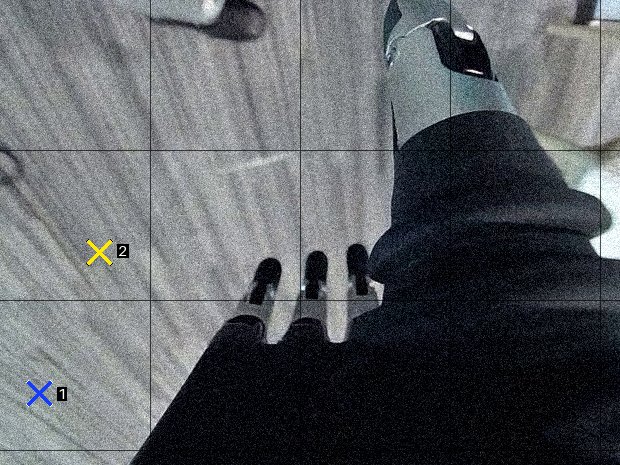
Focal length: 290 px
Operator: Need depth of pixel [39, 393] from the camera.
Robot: 85.8 centimeters
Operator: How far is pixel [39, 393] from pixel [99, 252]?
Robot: 56.3 centimeters
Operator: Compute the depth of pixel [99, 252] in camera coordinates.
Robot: 70.7 centimeters
